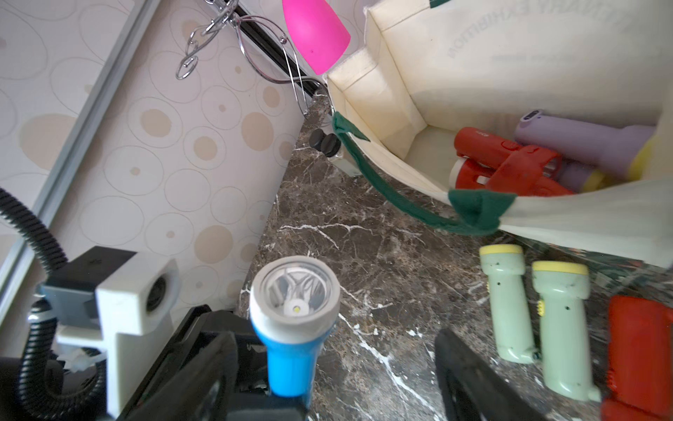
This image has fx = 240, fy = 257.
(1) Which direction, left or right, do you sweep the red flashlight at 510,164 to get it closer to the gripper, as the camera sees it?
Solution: Left
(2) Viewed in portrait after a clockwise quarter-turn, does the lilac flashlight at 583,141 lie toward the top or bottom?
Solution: Bottom
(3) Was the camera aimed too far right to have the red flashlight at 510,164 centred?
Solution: No
